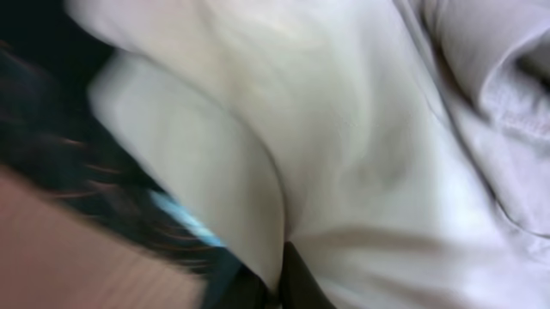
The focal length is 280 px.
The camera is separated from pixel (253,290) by 0.060 m.
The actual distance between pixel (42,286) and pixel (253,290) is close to 0.159 m.
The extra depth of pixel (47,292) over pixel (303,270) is 0.083 m.
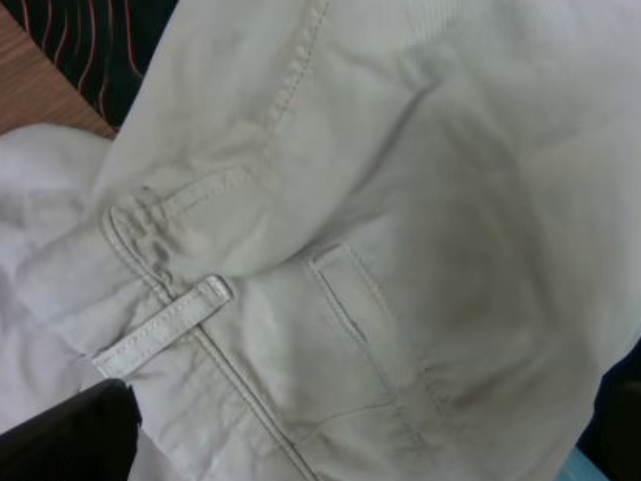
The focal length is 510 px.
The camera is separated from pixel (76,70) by 0.275 m.
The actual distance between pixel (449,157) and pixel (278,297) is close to 0.095 m.
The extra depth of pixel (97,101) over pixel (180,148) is 0.053 m.
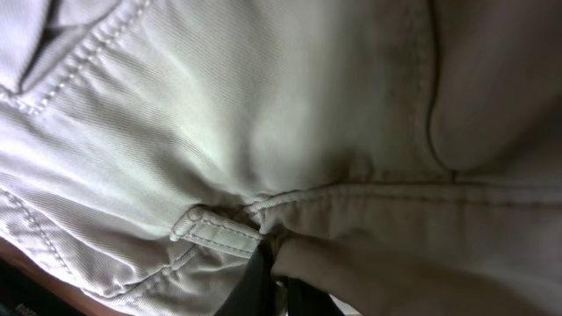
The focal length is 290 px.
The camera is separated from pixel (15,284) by 0.289 m.
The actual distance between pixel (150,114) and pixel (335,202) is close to 0.071 m.
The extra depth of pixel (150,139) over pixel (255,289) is 0.039 m.
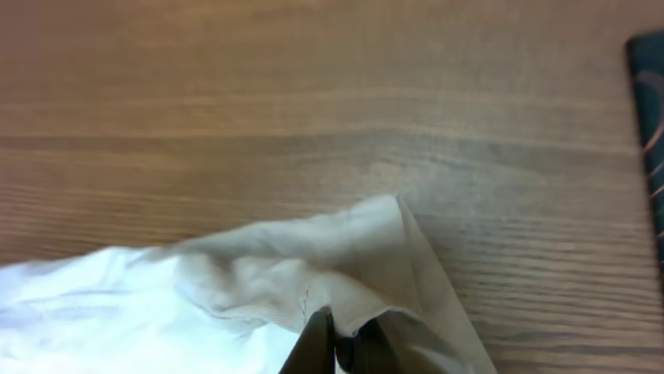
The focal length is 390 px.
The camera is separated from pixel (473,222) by 0.203 m.
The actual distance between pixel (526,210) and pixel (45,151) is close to 0.315 m.
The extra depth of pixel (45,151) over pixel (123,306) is 0.043 m.
